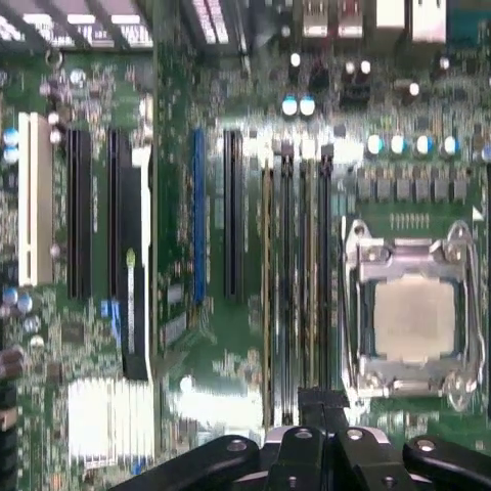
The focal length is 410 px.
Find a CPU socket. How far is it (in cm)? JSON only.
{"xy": [411, 326], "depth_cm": 21.4}
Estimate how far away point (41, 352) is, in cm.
21.5
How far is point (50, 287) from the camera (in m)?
0.215
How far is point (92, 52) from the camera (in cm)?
21.6
